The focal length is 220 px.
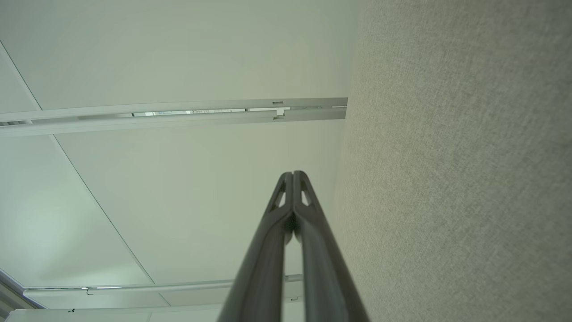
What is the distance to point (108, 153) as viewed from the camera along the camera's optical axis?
75.2 cm

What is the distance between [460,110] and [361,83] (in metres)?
0.189

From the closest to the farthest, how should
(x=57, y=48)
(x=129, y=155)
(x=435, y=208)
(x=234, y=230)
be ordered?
(x=435, y=208), (x=57, y=48), (x=129, y=155), (x=234, y=230)

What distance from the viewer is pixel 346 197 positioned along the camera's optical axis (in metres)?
0.405

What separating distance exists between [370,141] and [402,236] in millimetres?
120

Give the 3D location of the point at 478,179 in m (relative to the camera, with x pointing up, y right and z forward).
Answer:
(-0.012, 0.123, 0.138)

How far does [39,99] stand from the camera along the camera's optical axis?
636mm

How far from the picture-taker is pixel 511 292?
0.119 meters

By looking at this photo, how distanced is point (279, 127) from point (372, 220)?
1.736 feet

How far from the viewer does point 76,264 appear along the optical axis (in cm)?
106.3

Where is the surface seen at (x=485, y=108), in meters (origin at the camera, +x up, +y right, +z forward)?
(0.031, 0.121, 0.130)

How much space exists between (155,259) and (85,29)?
1.001 metres

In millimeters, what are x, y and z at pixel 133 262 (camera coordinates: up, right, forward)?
(-511, -757, 1077)

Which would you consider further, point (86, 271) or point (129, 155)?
point (86, 271)

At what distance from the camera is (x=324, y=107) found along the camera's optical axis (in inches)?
29.16

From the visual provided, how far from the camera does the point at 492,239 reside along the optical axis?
0.130 meters

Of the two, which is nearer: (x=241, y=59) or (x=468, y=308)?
(x=468, y=308)

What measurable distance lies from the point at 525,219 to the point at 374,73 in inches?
8.46

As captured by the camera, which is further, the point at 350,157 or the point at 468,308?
the point at 350,157

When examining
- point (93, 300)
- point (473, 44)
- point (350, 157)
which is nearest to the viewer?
point (473, 44)

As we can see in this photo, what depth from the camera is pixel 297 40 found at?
62.7cm

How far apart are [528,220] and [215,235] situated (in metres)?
1.078

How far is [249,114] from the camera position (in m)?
0.721
